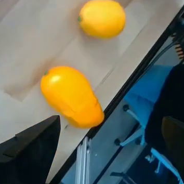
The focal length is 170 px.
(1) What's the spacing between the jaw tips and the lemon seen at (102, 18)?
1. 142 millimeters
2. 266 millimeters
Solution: 1. 142 millimeters
